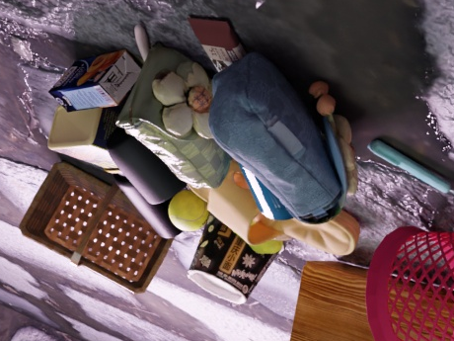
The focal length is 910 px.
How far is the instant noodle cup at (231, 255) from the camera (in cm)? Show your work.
Edge pixels: (202, 230), (267, 269)
Real size ≈ 12.2 cm
Size in pixels = sqrt((267 - 202)^2 + (269 - 230)^2) = 76 px
Depth = focal length * real size / size in pixels = 910 * 12.2 / 76 = 146.1 cm
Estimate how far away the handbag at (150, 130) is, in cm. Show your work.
Edge pixels: (135, 81), (231, 163)
Real size ≈ 14.8 cm
Size in pixels = sqrt((231 - 135)^2 + (163 - 81)^2) = 126 px
Depth = focal length * real size / size in pixels = 910 * 14.8 / 126 = 106.9 cm
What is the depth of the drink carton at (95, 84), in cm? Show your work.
Edge pixels: (49, 91), (141, 69)
Real size ≈ 11.9 cm
Size in pixels = sqrt((141 - 49)^2 + (91 - 69)^2) = 95 px
Depth = focal length * real size / size in pixels = 910 * 11.9 / 95 = 114.0 cm
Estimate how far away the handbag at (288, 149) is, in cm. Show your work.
Edge pixels: (212, 80), (341, 208)
Real size ≈ 19.5 cm
Size in pixels = sqrt((341 - 212)^2 + (208 - 80)^2) = 182 px
Depth = focal length * real size / size in pixels = 910 * 19.5 / 182 = 97.5 cm
